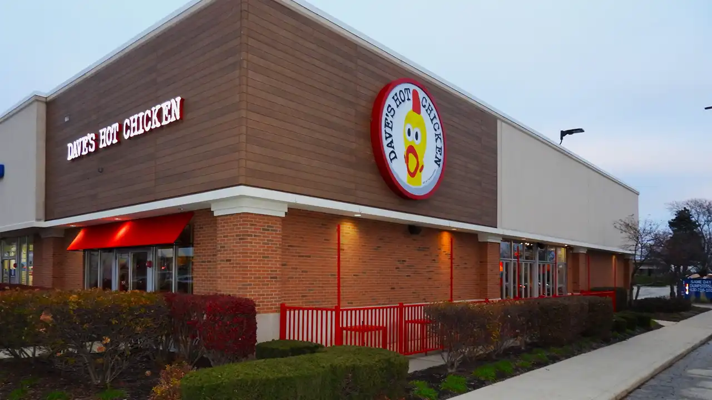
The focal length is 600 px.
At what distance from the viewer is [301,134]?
12.8 meters

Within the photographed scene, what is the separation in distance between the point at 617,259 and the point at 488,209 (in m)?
21.8

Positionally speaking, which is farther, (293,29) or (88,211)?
(88,211)

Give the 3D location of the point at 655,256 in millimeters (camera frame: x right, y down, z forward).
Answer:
(15810, 3009, 31406)

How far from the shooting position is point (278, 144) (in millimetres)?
12250

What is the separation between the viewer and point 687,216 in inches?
2591

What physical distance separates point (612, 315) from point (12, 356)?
1535 centimetres

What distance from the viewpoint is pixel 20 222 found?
19344 millimetres

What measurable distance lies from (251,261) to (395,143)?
18.1ft

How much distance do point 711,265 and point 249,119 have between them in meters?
48.0

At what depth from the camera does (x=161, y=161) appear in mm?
13633

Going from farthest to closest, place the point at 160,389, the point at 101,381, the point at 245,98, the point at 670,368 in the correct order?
the point at 670,368 > the point at 245,98 > the point at 101,381 > the point at 160,389

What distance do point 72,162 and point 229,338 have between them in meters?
9.90

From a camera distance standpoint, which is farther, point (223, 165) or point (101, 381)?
point (223, 165)

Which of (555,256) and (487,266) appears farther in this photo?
(555,256)

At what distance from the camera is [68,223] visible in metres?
17.4

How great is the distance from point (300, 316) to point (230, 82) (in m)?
5.00

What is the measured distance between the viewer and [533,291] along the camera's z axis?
1005 inches

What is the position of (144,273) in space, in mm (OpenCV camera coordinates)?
(-5583, 1944, 15695)

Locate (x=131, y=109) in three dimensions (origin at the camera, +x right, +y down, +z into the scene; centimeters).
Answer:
(-558, -225, 1478)

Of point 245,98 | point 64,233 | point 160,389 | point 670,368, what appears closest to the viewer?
point 160,389

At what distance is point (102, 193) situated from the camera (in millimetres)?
15781

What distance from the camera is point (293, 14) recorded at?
42.2ft
